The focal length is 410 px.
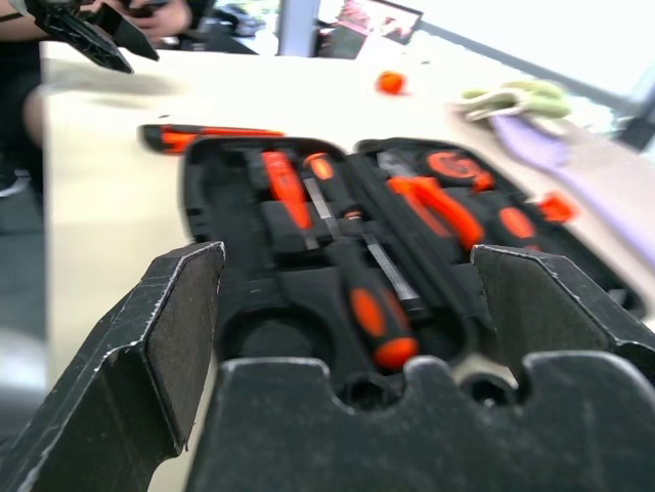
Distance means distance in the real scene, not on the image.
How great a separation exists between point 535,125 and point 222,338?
1.662 ft

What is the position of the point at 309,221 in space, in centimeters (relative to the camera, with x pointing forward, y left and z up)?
(27.7, 0.9, 1.5)

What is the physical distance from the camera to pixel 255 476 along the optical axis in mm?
40

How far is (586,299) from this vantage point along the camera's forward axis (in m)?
0.064

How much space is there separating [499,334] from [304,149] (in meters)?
0.290

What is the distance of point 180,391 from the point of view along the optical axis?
0.067m

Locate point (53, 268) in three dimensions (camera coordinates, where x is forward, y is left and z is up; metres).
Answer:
(0.234, 0.158, -0.014)

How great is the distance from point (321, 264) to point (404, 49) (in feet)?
2.594

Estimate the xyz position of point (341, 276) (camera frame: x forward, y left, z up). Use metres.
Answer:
(0.238, -0.011, -0.019)

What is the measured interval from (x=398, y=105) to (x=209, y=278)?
0.549m

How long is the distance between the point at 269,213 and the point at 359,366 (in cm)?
12.5

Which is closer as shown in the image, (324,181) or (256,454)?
(256,454)

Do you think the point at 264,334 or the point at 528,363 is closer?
the point at 528,363

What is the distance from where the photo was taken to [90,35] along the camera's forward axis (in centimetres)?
40.0

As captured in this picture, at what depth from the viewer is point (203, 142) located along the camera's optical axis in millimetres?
326

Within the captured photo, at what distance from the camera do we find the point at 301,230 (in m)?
0.268

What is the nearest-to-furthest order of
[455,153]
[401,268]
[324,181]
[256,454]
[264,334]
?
[256,454] → [264,334] → [401,268] → [324,181] → [455,153]

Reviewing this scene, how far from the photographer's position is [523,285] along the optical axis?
0.079 m

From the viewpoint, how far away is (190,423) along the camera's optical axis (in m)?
0.071

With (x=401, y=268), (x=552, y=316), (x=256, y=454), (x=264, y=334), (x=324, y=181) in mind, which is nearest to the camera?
(x=256, y=454)

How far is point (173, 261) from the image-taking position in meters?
0.075

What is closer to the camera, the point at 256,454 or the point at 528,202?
the point at 256,454

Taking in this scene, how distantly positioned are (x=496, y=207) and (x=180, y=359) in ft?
1.027
